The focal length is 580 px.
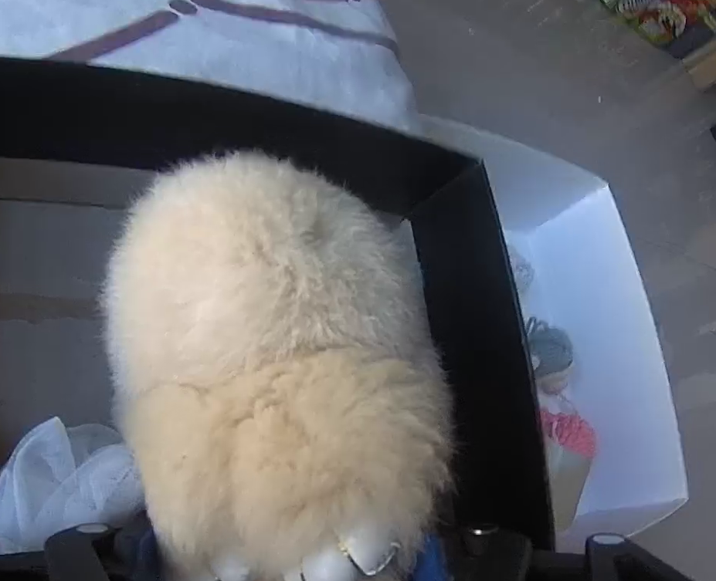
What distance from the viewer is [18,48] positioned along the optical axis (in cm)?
19.4

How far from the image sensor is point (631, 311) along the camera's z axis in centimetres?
49.7

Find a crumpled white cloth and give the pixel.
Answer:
(66, 478)

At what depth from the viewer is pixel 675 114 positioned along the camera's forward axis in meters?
1.224

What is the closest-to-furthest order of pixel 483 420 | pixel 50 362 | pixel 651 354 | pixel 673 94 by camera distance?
pixel 50 362, pixel 483 420, pixel 651 354, pixel 673 94

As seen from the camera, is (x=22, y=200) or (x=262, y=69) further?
(x=262, y=69)

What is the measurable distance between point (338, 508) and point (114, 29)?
228 millimetres

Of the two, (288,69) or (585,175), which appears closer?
(288,69)

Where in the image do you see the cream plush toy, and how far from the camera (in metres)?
(274,363), 0.098 metres

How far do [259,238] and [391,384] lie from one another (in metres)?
0.036

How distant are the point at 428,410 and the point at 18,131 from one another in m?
0.135

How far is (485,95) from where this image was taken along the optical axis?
0.706 meters

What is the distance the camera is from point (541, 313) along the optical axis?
0.549m

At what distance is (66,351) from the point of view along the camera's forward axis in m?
0.162

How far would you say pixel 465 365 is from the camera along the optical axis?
0.192 metres

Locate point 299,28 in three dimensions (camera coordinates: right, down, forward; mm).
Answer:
(-27, -140, 284)

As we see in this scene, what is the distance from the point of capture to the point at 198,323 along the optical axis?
9.8 cm

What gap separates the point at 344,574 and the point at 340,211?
0.071 m

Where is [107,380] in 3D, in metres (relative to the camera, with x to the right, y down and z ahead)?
(-0.078, 0.027, 0.166)
